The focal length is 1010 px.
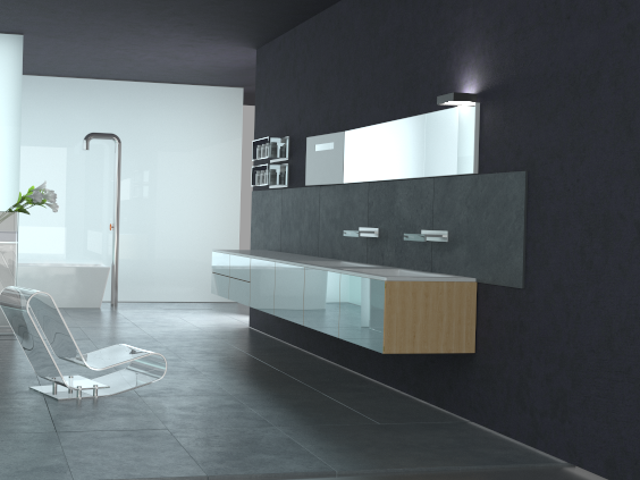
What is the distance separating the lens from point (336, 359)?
1047 cm

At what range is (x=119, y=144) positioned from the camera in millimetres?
16119

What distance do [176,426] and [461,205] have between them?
9.00 feet

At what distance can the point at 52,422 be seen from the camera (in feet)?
23.0

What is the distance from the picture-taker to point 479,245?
24.9 feet

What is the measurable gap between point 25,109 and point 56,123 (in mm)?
547

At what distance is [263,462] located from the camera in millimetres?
6144

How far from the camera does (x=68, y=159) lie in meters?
16.6

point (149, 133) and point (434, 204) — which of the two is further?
point (149, 133)

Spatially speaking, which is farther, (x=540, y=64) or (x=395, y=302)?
(x=395, y=302)

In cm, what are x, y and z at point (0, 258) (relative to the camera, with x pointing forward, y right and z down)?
(1187, -385, 22)

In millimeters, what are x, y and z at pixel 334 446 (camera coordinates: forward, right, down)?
(6671, 89, 1359)

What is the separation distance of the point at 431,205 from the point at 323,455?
271 centimetres

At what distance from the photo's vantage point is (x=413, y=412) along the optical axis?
800 cm

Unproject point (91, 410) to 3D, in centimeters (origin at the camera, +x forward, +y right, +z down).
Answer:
(751, -173, 129)

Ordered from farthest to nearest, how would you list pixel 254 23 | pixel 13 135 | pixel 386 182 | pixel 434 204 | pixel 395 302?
pixel 13 135, pixel 254 23, pixel 386 182, pixel 434 204, pixel 395 302

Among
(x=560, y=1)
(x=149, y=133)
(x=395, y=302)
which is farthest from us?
(x=149, y=133)

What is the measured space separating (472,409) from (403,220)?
192cm

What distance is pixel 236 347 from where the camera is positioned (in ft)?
37.7

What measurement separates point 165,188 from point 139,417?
10138 millimetres

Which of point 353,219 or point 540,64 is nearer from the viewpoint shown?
point 540,64

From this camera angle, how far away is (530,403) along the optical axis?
692cm

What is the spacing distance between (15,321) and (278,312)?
9.13 feet
